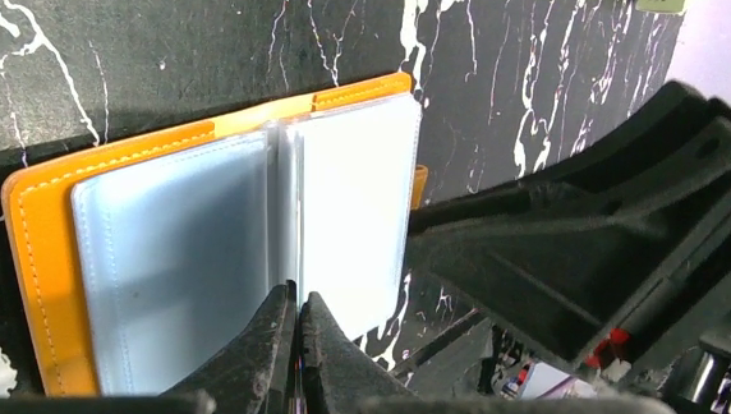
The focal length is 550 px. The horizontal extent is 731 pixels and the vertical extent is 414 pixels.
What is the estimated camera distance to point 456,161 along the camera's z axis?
290mm

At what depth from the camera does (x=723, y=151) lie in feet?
0.573

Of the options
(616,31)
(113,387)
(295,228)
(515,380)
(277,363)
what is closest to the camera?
(277,363)

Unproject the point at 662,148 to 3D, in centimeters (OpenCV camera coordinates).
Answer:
(11.1, -2.1, 22.1)

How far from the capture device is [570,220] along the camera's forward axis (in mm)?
201

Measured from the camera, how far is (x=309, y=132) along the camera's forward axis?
172mm

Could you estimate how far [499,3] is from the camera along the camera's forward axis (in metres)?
0.276

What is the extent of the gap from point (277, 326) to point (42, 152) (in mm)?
67

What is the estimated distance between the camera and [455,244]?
221mm

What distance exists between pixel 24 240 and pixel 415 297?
217mm

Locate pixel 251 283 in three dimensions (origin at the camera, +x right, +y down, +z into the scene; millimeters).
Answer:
(-37, 25, 176)

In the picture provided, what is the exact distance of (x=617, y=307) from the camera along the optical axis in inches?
8.04

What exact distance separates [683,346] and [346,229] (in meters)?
0.125

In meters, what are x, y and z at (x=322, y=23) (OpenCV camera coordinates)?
(-0.014, -0.059, 0.181)

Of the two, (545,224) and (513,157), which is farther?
(513,157)

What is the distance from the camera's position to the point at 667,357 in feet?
0.676

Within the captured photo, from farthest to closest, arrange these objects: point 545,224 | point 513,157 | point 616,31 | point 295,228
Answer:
point 616,31 > point 513,157 > point 545,224 > point 295,228

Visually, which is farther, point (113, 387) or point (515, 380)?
point (515, 380)

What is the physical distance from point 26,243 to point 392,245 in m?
0.139

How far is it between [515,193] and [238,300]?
123 millimetres

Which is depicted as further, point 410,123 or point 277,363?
point 410,123

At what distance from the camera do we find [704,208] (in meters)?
0.181

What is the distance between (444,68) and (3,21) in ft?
0.602
